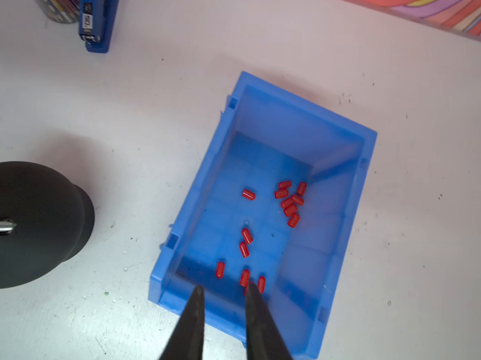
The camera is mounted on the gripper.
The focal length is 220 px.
remaining fingertip advance to the blue bin seen at (333,246)? Answer: 10.1cm
Which way, and how far, should the hand shift sideways to be centered on the blue bin seen at (333,246)? Answer: Right 10.2cm
